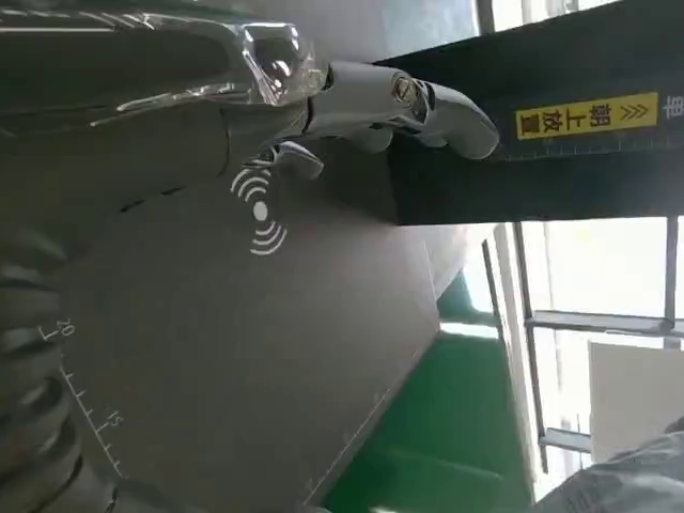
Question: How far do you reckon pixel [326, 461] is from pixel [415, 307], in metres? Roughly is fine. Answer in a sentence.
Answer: Going straight from pixel [326, 461] to pixel [415, 307] covers 0.18 metres.

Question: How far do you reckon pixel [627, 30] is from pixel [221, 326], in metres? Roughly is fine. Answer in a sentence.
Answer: Going straight from pixel [627, 30] to pixel [221, 326] covers 0.29 metres.

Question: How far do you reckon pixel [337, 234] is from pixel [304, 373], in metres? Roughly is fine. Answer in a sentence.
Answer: Going straight from pixel [337, 234] to pixel [304, 373] covers 0.10 metres.

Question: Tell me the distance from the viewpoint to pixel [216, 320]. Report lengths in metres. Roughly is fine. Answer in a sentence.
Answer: Measured from the camera, pixel [216, 320] is 0.24 metres away.

